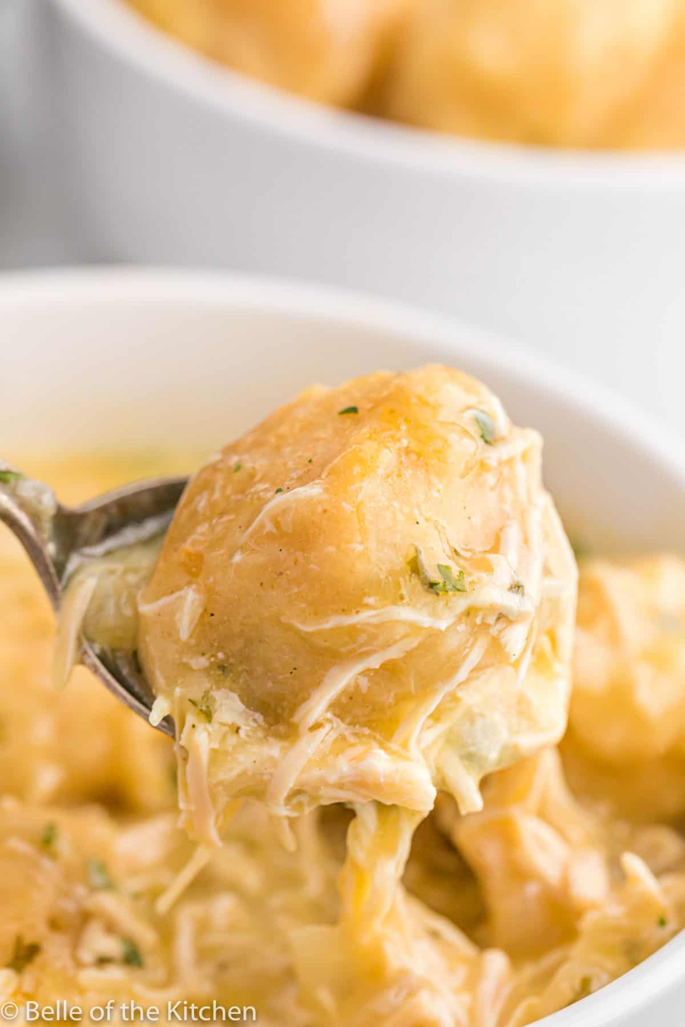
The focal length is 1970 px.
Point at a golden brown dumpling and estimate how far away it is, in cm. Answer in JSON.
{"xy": [365, 601], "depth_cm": 20.5}
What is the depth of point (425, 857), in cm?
25.8
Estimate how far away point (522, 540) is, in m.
0.21
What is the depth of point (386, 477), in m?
0.21
